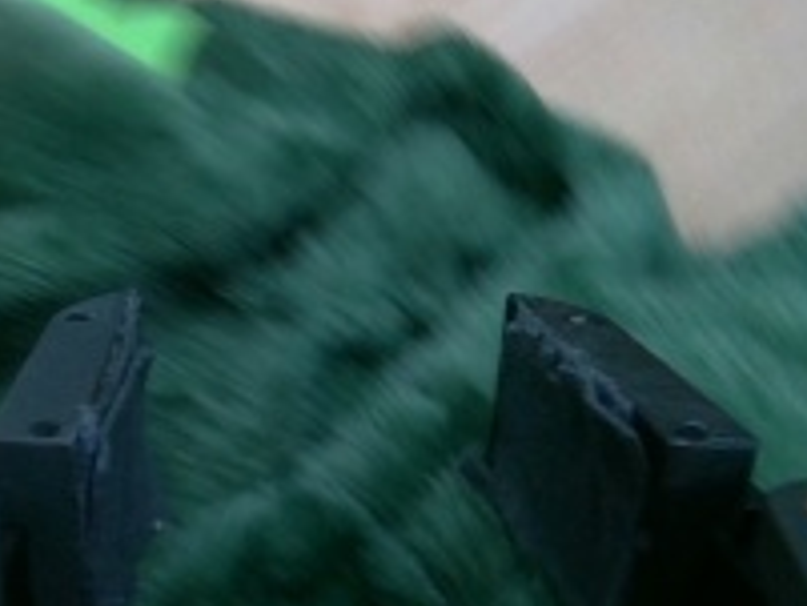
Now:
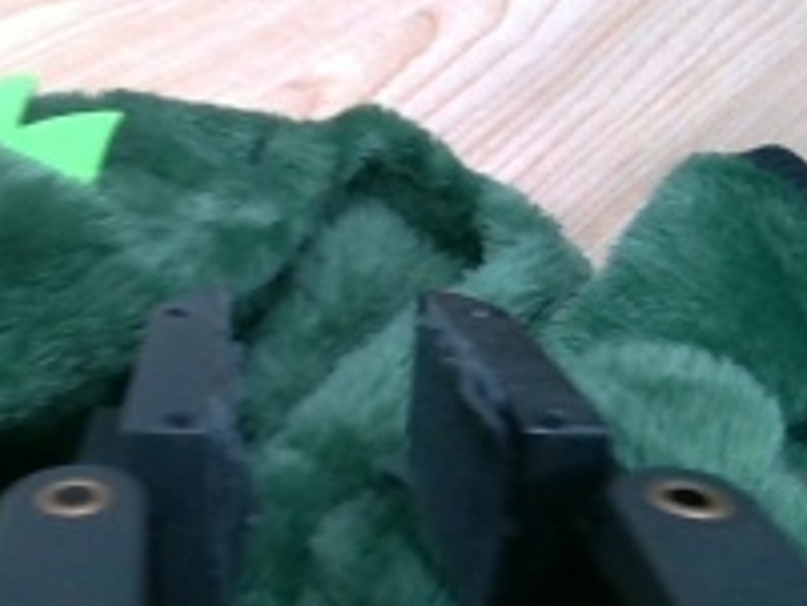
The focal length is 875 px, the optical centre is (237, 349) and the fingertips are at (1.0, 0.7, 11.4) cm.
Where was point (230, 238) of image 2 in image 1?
[291, 146]
